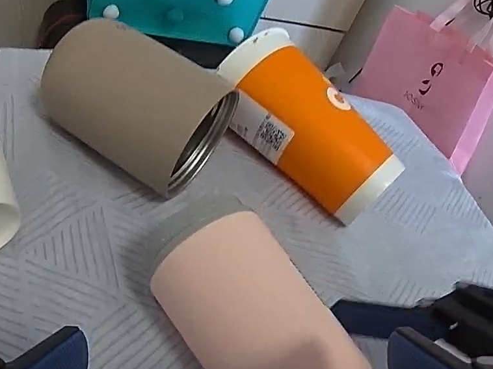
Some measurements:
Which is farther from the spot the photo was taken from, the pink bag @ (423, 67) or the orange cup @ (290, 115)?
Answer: The pink bag
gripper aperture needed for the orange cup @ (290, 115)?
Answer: 6.8 cm
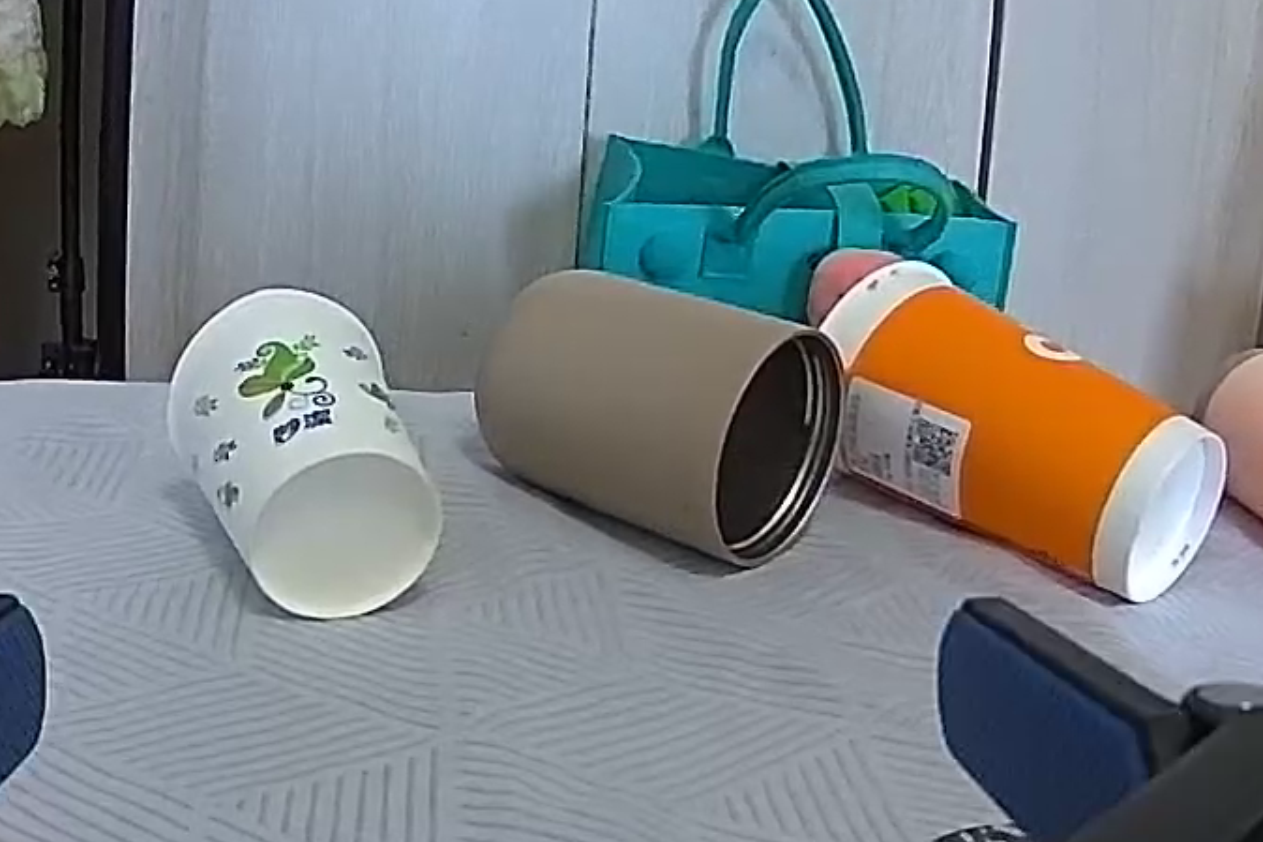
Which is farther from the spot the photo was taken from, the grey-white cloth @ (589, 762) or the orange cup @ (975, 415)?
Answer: The orange cup
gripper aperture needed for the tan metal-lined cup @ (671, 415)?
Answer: 7.1 cm
